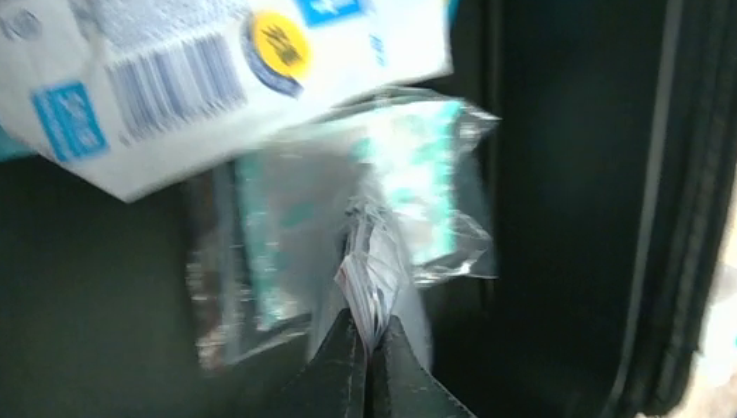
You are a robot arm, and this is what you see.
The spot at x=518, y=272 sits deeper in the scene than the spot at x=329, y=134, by 7.5 centimetres.
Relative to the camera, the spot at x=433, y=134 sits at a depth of 22.5 centimetres.
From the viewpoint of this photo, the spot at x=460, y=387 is 27.3 centimetres away.
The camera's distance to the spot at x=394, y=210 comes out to 22.0 centimetres.
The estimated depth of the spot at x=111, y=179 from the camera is 13.1 centimetres.
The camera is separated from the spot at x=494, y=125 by 25.6 centimetres.
